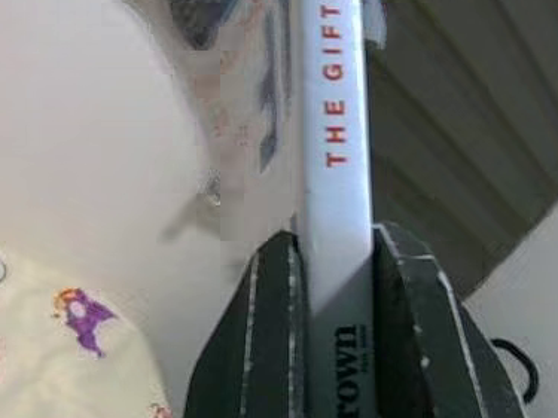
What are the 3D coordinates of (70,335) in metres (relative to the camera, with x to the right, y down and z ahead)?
(-0.312, 0.187, 0.934)

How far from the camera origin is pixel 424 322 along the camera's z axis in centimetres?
7.8

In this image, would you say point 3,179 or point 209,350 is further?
point 3,179

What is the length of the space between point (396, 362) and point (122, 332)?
1.03 meters

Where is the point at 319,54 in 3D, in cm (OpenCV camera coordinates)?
(0.7, -2.6, 10.0)

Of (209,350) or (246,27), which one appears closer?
(209,350)

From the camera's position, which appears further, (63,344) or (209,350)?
(63,344)

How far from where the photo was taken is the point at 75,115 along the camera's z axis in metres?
0.87

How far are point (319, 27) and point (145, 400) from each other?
94.8 cm

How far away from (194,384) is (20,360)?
83.5 centimetres

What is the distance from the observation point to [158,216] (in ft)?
3.33

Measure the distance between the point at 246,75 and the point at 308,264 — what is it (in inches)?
3.18

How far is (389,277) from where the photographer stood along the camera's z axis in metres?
0.09

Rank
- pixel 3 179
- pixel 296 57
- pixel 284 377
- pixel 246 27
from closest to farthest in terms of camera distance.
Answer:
pixel 284 377, pixel 296 57, pixel 246 27, pixel 3 179

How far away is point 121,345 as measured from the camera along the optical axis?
102.0cm

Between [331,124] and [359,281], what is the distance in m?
0.03

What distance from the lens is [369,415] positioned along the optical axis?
0.298 ft

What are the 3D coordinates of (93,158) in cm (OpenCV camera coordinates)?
(-27.7, -7.7, 91.2)

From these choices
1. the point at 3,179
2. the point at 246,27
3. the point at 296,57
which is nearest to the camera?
the point at 296,57

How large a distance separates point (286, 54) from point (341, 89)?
0.62 inches

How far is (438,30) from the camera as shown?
0.98m

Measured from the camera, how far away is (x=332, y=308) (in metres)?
0.09

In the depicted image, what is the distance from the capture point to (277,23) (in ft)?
0.40
